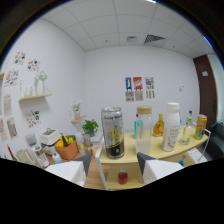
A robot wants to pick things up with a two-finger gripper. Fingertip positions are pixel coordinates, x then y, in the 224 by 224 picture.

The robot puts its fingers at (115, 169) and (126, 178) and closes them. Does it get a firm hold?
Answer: Yes

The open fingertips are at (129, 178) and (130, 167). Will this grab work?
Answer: No

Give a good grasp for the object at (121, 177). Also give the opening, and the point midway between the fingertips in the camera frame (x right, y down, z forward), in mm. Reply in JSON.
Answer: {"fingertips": [[116, 173], [128, 172]], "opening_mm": 45, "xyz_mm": [40, 228, 269]}

